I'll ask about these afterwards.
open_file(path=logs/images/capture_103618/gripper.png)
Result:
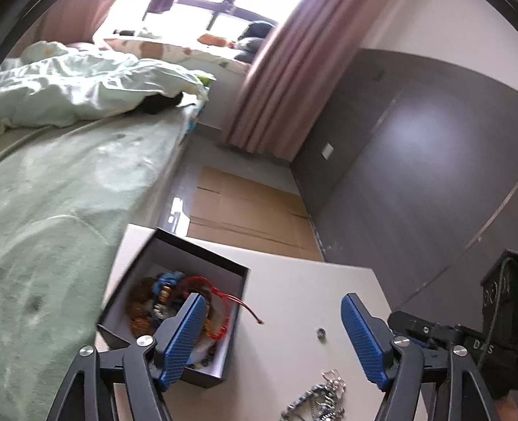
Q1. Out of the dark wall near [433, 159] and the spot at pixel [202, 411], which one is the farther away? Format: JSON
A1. {"answer": "dark wall near [433, 159]"}

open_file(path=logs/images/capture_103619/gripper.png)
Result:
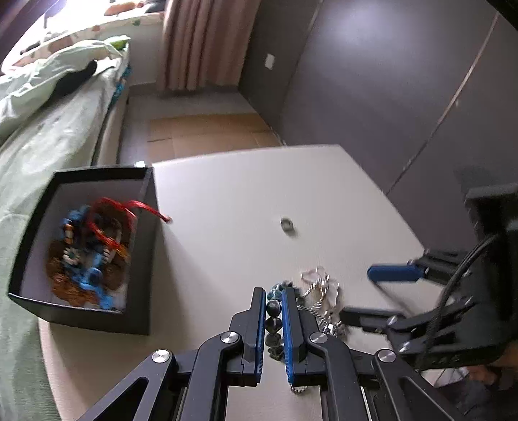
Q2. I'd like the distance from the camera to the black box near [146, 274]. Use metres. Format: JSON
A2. {"answer_m": 0.140}

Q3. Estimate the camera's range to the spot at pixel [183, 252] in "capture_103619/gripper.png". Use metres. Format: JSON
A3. {"answer_m": 0.182}

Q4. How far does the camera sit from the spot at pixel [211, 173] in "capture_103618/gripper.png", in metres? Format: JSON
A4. {"answer_m": 1.291}

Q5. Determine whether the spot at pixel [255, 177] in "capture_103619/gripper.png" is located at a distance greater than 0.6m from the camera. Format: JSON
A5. {"answer": false}

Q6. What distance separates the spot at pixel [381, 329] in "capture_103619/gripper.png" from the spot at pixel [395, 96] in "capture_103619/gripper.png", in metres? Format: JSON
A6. {"answer_m": 0.694}

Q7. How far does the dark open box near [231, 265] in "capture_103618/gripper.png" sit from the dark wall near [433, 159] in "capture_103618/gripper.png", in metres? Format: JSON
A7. {"answer_m": 0.832}

